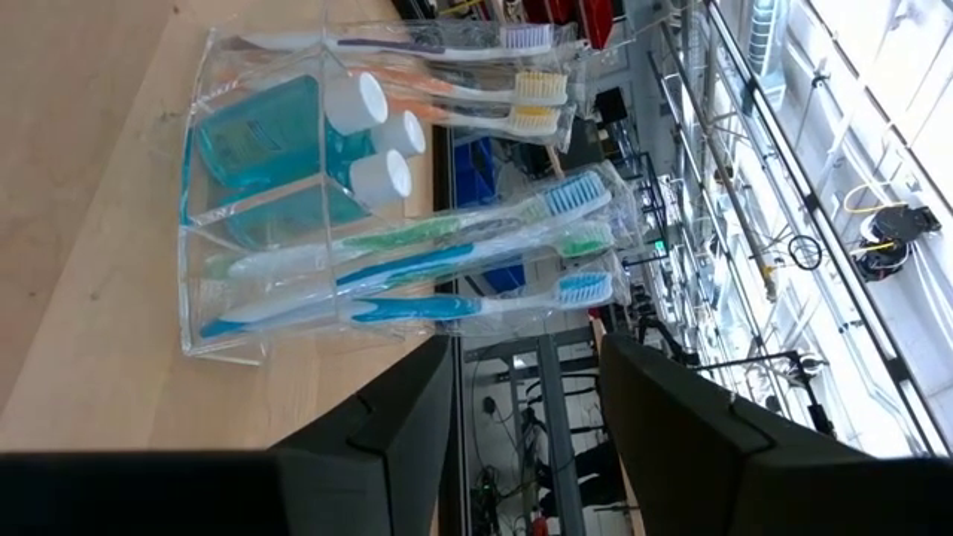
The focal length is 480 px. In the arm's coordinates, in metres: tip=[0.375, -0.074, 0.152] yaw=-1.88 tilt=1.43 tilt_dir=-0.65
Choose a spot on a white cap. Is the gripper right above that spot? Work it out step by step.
White cap: pixel (381, 185)
Going straight down, the gripper lands at: (54, 473)
Gap right in the image ≈ 0.002 m
Gap up in the image ≈ 0.113 m
Image right, in the arm's axes = (cos(yaw), sin(yaw)) = (cos(-1.88), sin(-1.88)) = (-0.304, -0.953)
Image up, in the arm's axes = (-sin(yaw), cos(yaw)) = (0.953, -0.304)
Move = gap right · image right + gap up · image up = 0.002 · (-0.304, -0.953) + 0.113 · (0.953, -0.304) = (0.107, -0.036) m
Goal = tip + move = (0.375, -0.074) + (0.107, -0.036) = (0.482, -0.110) m
Length of the move = √(0.107² + (-0.036)²) = 0.113 m
Lined up (within 0.02 m)? 0.113 ≥ 0.02, so no
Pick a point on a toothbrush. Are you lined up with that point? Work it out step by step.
Toothbrush: pixel (300, 307)
Going straight down, the gripper lands at: (54, 473)
Gap right in the image ≈ 0.018 m
Gap up in the image ≈ 0.068 m
Image right, in the arm's axes = (cos(yaw), sin(yaw)) = (cos(-1.88), sin(-1.88)) = (-0.304, -0.953)
Image up, in the arm's axes = (-sin(yaw), cos(yaw)) = (0.953, -0.304)
Move = gap right · image right + gap up · image up = 0.018 · (-0.304, -0.953) + 0.068 · (0.953, -0.304) = (0.059, -0.038) m
Goal = tip + move = (0.375, -0.074) + (0.059, -0.038) = (0.434, -0.112) m
Length of the move = √(0.059² + (-0.038)²) = 0.070 m
Lined up (within 0.02 m)? 0.070 ≥ 0.02, so no
